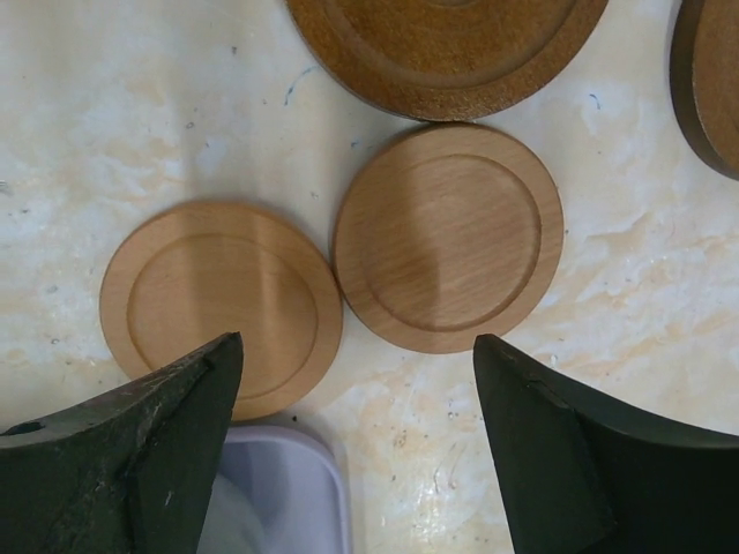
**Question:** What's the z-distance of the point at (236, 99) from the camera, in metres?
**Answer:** About 0.152 m from the camera.

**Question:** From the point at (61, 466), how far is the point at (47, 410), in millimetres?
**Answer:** Approximately 154 mm.

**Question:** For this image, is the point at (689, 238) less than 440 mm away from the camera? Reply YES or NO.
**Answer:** YES

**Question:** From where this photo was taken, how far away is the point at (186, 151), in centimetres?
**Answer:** That's 15.6 cm.

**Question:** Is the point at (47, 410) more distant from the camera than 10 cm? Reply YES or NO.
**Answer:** YES

